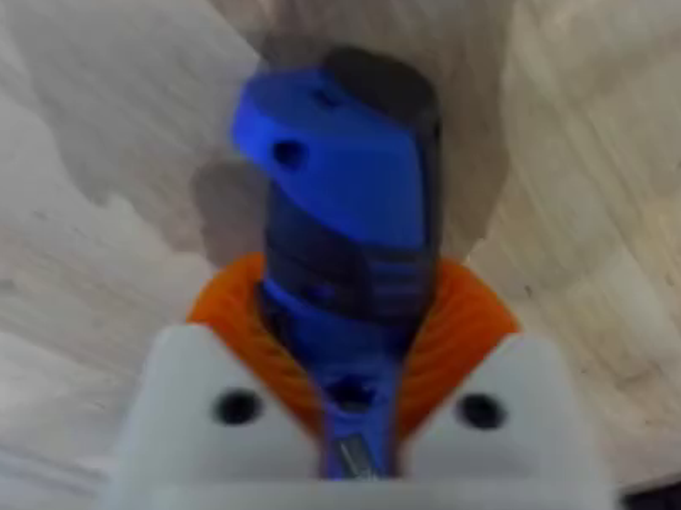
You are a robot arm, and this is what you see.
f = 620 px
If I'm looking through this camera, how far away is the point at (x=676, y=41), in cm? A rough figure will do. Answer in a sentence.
I'd say 14 cm.

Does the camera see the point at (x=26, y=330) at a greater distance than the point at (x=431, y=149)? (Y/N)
Y

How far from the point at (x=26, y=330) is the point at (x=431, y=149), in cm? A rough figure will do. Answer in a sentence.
My estimate is 15 cm.

